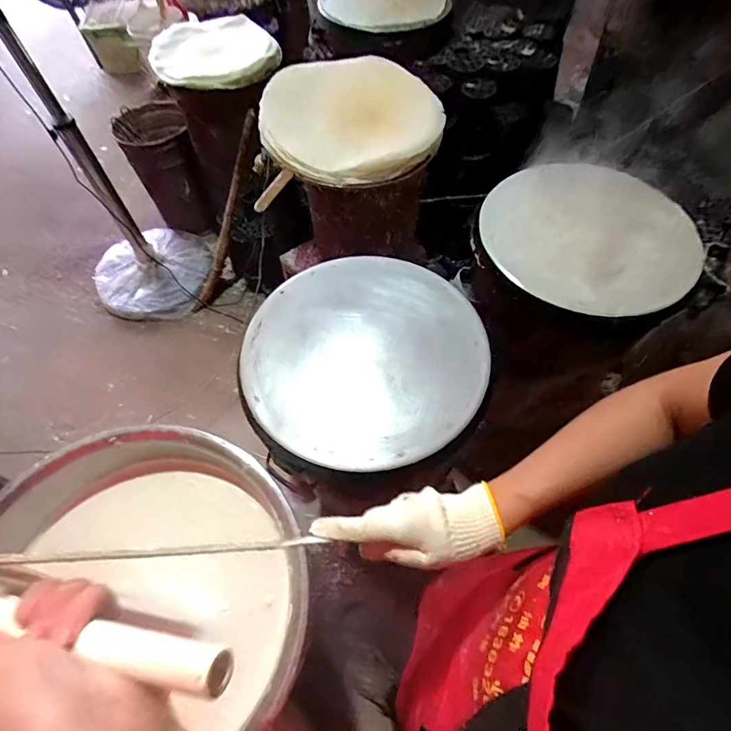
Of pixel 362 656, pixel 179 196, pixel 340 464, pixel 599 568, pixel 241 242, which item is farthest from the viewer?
pixel 179 196

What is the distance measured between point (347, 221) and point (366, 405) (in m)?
0.57

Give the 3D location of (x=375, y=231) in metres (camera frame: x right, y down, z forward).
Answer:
(0.024, -0.321, 1.048)

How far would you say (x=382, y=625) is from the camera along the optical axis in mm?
1119

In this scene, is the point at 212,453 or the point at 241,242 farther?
the point at 241,242

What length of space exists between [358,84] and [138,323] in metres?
1.20

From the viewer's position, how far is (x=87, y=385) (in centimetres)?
157.0

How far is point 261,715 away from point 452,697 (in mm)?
260

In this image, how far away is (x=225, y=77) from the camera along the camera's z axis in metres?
1.33

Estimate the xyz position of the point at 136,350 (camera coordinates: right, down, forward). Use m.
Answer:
(-0.848, -0.056, 1.620)

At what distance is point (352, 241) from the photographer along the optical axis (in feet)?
3.66

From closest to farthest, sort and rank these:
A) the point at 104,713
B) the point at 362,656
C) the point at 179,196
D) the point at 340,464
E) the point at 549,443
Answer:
the point at 104,713, the point at 549,443, the point at 340,464, the point at 362,656, the point at 179,196

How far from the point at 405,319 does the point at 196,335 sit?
46.76 inches

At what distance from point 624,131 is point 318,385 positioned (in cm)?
66.4

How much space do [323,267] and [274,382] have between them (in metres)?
0.23

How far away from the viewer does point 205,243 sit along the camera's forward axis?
1859 mm

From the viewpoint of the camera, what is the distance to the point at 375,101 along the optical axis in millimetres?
1041

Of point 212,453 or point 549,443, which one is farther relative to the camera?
point 212,453

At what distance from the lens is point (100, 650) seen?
0.22 metres

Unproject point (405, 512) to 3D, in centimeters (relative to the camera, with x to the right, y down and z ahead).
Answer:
(3.8, 13.9, 41.3)

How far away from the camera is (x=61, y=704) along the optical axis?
19.4cm

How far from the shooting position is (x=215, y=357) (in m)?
1.63

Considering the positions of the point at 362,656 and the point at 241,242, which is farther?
the point at 241,242
